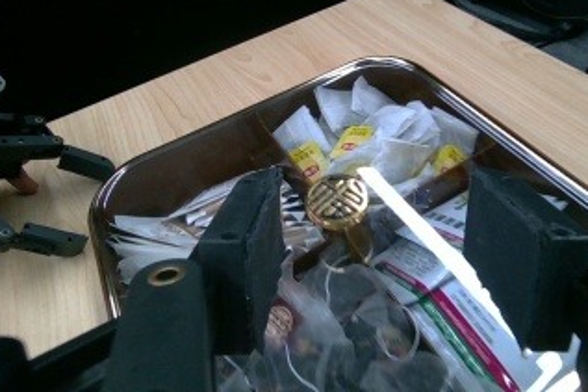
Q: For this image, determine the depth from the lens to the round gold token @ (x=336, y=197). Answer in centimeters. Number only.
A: 21.2
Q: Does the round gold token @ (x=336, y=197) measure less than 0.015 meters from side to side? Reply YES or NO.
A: NO.
